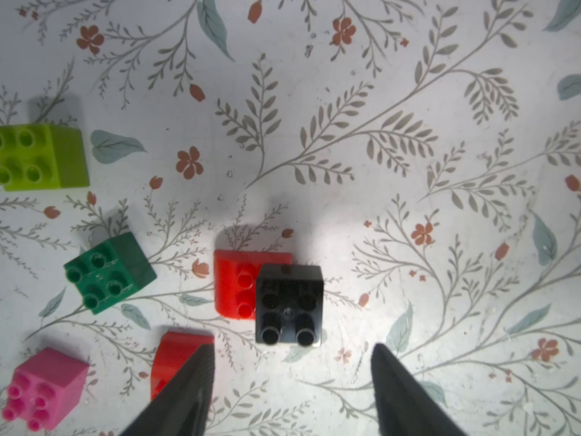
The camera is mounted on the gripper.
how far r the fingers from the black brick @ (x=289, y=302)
Approximately 23 mm
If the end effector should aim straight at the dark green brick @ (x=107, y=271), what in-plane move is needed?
101 mm left and 2 mm up
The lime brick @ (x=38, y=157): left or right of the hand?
Left
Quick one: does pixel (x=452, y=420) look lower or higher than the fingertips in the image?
Lower
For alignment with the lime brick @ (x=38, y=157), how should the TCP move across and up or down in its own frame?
131 mm left and 57 mm up
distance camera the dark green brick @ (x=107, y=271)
Approximately 134 mm
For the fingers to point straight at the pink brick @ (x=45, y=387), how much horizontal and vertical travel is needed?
148 mm left and 65 mm down
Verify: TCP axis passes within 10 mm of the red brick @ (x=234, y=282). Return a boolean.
False
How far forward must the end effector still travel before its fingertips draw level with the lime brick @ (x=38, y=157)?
Approximately 64 mm
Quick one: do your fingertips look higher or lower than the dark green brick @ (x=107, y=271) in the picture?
Lower
